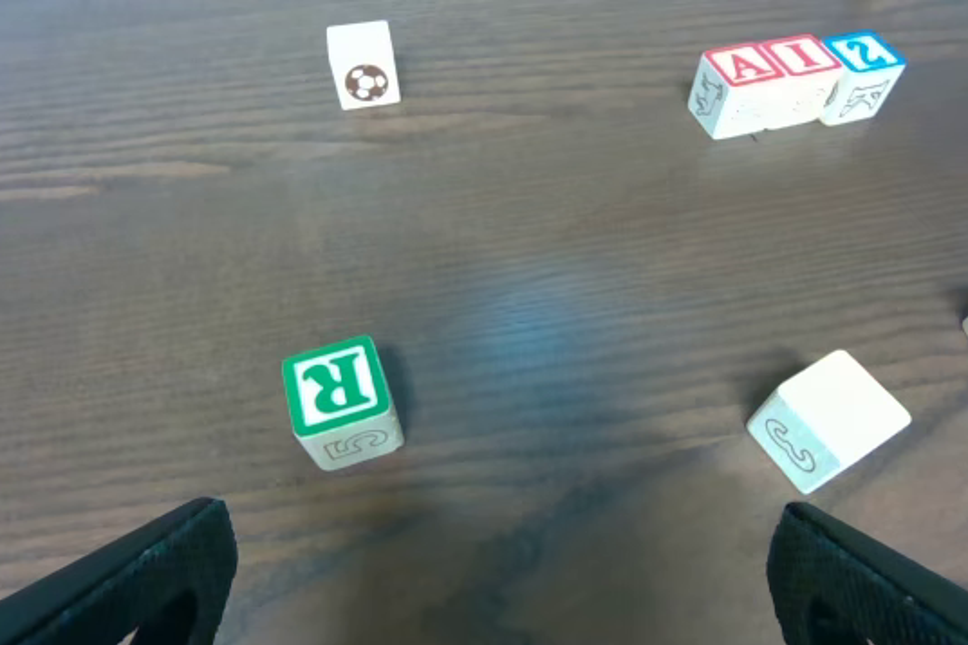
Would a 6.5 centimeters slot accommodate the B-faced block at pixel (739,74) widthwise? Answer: Yep.
